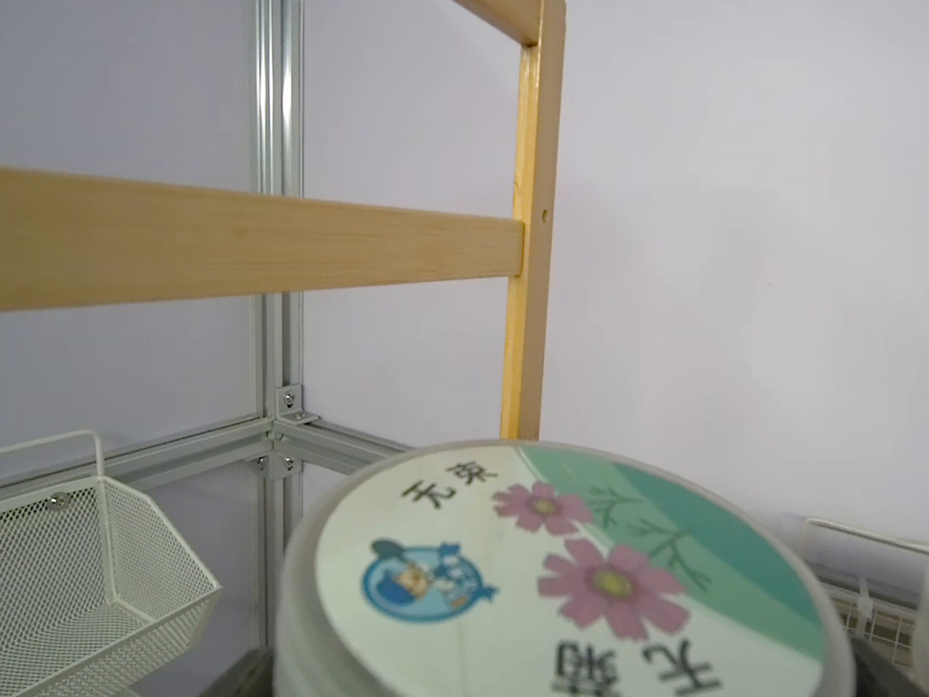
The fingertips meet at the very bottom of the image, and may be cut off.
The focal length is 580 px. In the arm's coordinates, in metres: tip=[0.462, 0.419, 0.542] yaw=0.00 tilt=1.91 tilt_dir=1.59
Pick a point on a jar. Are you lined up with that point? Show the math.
Jar: at (564, 659)
Spot straight below the gripper: (555, 674)
Gap right in the picture ≈ 0.000 m
Gap up in the picture ≈ -0.023 m, ignoring height (the point only appears above the landing spot because of the viewpoint)
Picture right, in the arm's axes = (cos(yaw), sin(yaw)) = (cos(0.00), sin(0.00)) = (1.000, 0.000)
Picture up, in the arm's axes = (-sin(yaw), cos(yaw)) = (0.000, 1.000)
Move = gap right × picture right + gap up × picture up = 0.000 × (1.000, 0.000) + (-0.023) × (0.000, 1.000) = (0.000, -0.023) m
Goal = tip + move = (0.462, 0.419) + (0.000, -0.023) = (0.462, 0.396) m
Length of the move = √(0.000² + (-0.023)²) = 0.023 m
Lined up (within 0.02 m)? 0.023 ≥ 0.02, so no
